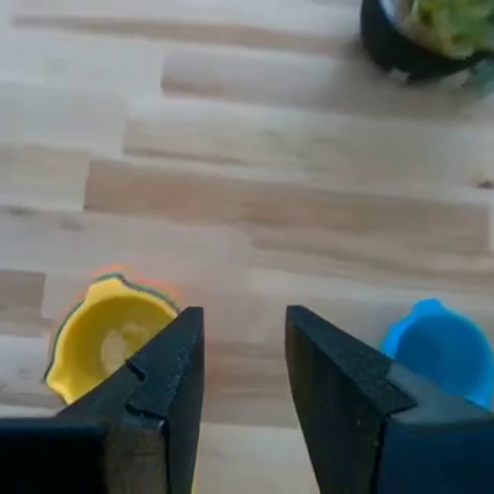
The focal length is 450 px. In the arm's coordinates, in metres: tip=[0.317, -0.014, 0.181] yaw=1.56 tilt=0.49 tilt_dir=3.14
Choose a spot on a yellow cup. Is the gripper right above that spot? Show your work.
Yellow cup: pixel (124, 310)
Spot straight below the gripper: (225, 312)
Gap right in the image: about -0.058 m
Gap up in the image: about 0.001 m
Image right, in the arm's axes = (cos(yaw), sin(yaw)) = (cos(1.56), sin(1.56)) = (0.011, 1.000)
Image up, in the arm's axes = (-sin(yaw), cos(yaw)) = (-1.000, 0.011)
Move = gap right * image right + gap up * image up = -0.058 * (0.011, 1.000) + 0.001 * (-1.000, 0.011) = (-0.002, -0.058) m
New position = tip + move = (0.317, -0.014) + (-0.002, -0.058) = (0.315, -0.072) m
Length of the move = sqrt((-0.002)^2 + (-0.058)^2) = 0.058 m
Lined up (within 0.02 m)? 0.058 >= 0.02, so no
